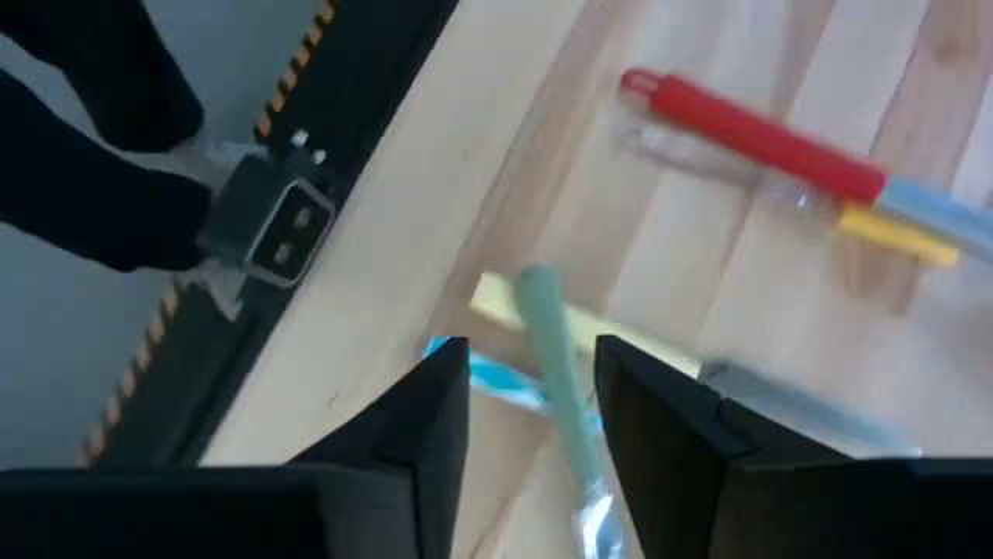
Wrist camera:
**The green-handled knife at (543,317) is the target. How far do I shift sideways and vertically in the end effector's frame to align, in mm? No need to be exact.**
11 mm to the right; 40 mm down.

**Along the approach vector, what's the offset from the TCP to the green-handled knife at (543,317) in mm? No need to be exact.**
109 mm.

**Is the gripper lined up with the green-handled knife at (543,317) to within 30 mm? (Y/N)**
N.

